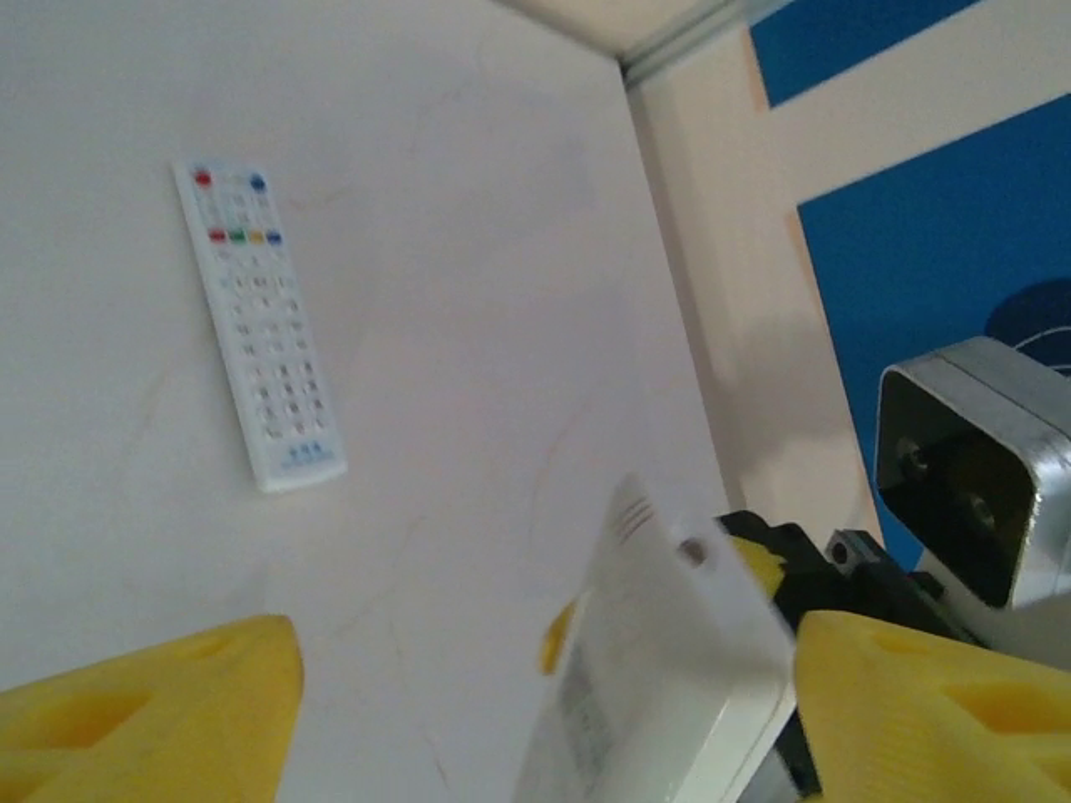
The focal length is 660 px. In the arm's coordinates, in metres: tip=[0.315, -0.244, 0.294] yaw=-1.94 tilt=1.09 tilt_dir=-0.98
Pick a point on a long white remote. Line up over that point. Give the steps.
Long white remote: pixel (228, 204)
Spot straight below the gripper: (55, 651)
Offset right in the image ≈ 0.025 m
Offset up in the image ≈ 0.224 m
Image right, in the arm's axes = (cos(yaw), sin(yaw)) = (cos(-1.94), sin(-1.94)) = (-0.361, -0.933)
Image up, in the arm's axes = (-sin(yaw), cos(yaw)) = (0.933, -0.361)
Move = offset right × image right + offset up × image up = 0.025 × (-0.361, -0.933) + 0.224 × (0.933, -0.361) = (0.200, -0.104) m
Goal = tip + move = (0.315, -0.244) + (0.200, -0.104) = (0.515, -0.348) m
Distance to move = √(0.200² + (-0.104)²) = 0.225 m
Already lined up (within 0.02 m)? 0.225 ≥ 0.02, so no
